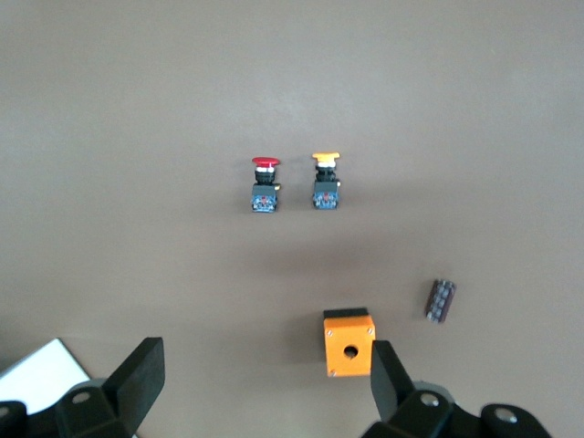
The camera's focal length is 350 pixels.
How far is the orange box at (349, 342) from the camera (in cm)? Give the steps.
True span ≈ 9.6 cm
Endpoints: (348, 309), (351, 375)
Span in the image = sqrt((351 - 348)^2 + (375 - 309)^2) = 66 px
Distance from the camera = focal length * true span / span in the image = 350 * 9.6 / 66 = 50.9 cm
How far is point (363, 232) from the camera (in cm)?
54.4
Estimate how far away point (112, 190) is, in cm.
54.2
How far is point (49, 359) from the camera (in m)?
0.562
